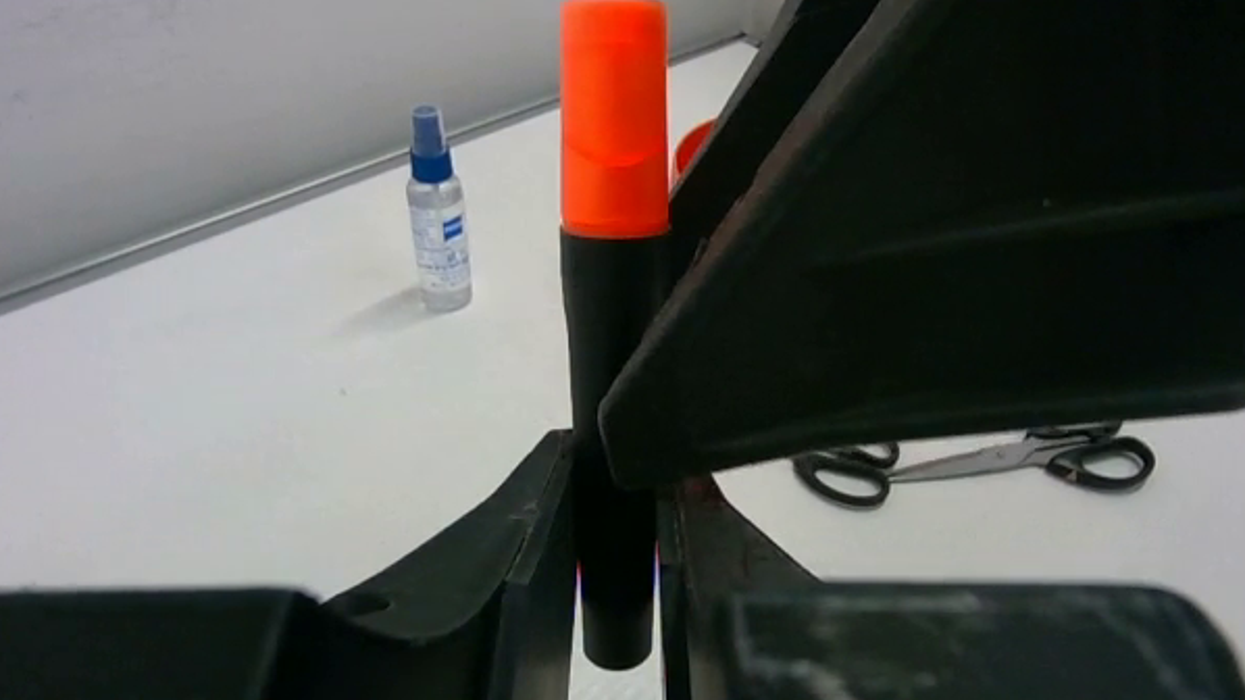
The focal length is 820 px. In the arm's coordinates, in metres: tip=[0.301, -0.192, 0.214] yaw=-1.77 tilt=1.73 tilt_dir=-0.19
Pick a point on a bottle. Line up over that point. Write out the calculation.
Bottle: pixel (432, 190)
Spot straight below the gripper: (617, 451)
Error right in the picture ≈ -0.107 m
Error up in the picture ≈ 0.300 m
Picture right, in the arm's axes = (cos(yaw), sin(yaw)) = (cos(-1.77), sin(-1.77)) = (-0.198, -0.980)
Picture up, in the arm's axes = (-sin(yaw), cos(yaw)) = (0.980, -0.198)
Move = error right × picture right + error up × picture up = -0.107 × (-0.198, -0.980) + 0.300 × (0.980, -0.198) = (0.315, 0.045) m
Target = tip + move = (0.301, -0.192) + (0.315, 0.045) = (0.616, -0.147) m
Length of the move = √(0.315² + 0.045²) = 0.318 m
Lined up to begin with (within 0.02 m)? 0.318 ≥ 0.02, so no
